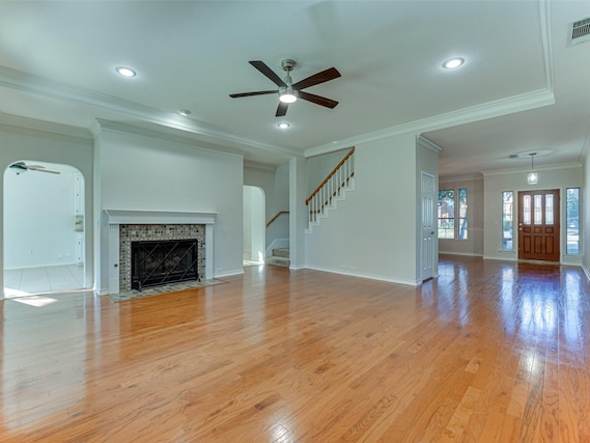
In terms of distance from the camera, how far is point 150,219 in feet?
17.7

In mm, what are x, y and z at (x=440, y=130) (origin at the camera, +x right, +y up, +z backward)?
(2542, 1598, -5145)

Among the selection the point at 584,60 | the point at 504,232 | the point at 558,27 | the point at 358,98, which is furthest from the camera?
the point at 504,232

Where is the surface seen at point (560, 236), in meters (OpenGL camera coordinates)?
(7.47, -0.41, -8.24)

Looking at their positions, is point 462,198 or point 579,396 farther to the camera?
point 462,198

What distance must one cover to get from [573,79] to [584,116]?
5.55ft

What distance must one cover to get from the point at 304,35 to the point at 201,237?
4.40 m

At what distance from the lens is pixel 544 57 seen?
313 centimetres

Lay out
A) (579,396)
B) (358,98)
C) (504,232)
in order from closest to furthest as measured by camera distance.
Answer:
1. (579,396)
2. (358,98)
3. (504,232)

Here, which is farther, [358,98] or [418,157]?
[418,157]

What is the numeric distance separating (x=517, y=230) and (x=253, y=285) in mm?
8374

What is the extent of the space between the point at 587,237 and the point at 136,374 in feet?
29.5

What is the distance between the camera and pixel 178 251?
232 inches

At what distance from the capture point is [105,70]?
11.5 ft

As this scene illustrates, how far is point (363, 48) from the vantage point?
3.05 metres

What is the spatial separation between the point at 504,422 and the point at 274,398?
1.45 m

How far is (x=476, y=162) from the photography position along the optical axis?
25.9 ft

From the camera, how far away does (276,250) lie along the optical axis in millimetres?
8912

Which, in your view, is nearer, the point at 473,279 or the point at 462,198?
the point at 473,279

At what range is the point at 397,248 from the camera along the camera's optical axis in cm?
576

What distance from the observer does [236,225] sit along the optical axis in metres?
6.78

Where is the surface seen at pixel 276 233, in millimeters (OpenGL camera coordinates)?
(-583, -389, -9295)

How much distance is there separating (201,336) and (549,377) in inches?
123
